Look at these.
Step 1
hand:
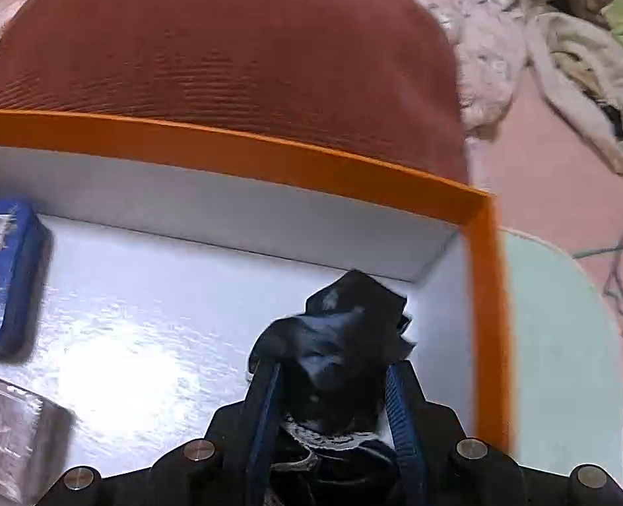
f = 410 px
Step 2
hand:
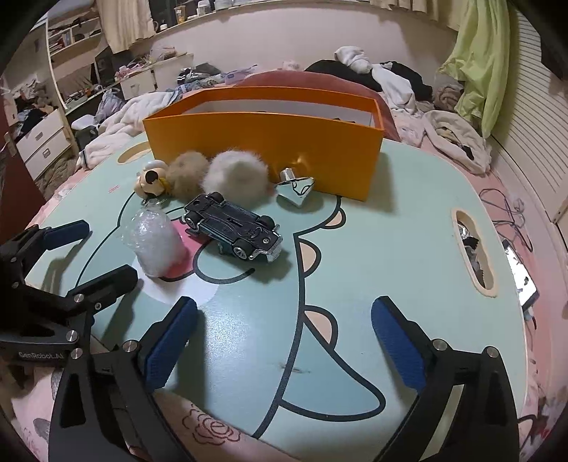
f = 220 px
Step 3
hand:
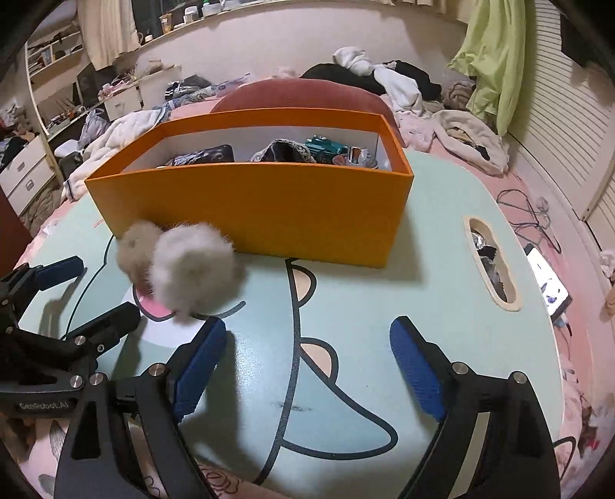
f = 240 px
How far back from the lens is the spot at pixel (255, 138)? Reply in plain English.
The photo places the spot at pixel (255, 138) at a depth of 213 mm.
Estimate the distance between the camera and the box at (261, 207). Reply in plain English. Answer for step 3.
The depth of the box at (261, 207) is 124 mm.
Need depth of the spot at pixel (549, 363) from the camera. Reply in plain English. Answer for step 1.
Seen from the camera, the spot at pixel (549, 363) lies at a depth of 177 mm.
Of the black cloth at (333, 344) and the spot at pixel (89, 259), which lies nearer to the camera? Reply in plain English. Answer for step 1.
Checking the black cloth at (333, 344) against the spot at pixel (89, 259), the one with less depth is the black cloth at (333, 344).
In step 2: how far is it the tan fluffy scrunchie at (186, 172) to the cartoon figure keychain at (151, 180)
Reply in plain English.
The direct distance between the tan fluffy scrunchie at (186, 172) and the cartoon figure keychain at (151, 180) works out to 36 mm.
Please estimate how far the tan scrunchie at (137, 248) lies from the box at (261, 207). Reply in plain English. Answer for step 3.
The vector from the tan scrunchie at (137, 248) to the box at (261, 207) has a length of 86 mm.
